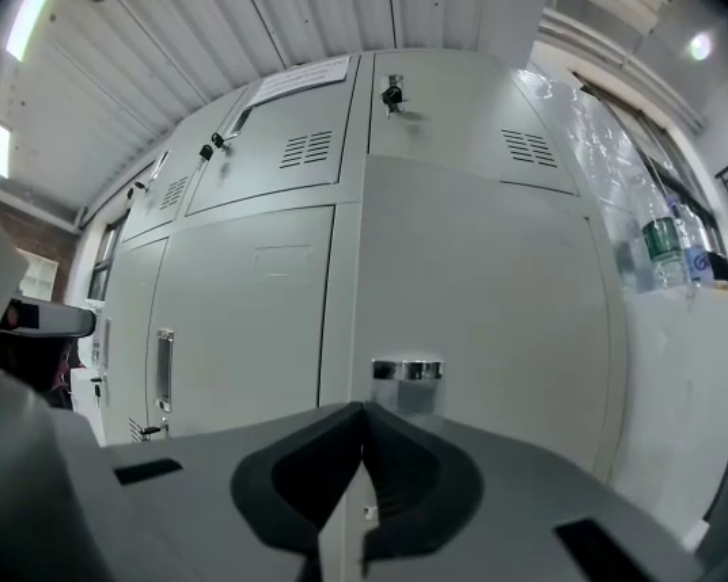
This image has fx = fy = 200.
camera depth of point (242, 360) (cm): 18.1
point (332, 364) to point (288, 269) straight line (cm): 10.1
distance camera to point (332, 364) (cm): 16.7
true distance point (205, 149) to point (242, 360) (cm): 33.1
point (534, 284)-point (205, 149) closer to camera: point (534, 284)
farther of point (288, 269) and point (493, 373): point (288, 269)
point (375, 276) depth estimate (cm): 18.0
